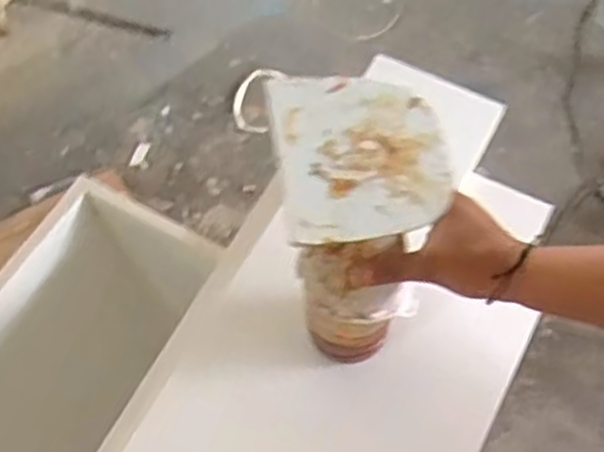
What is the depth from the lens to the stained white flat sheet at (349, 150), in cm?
51.9
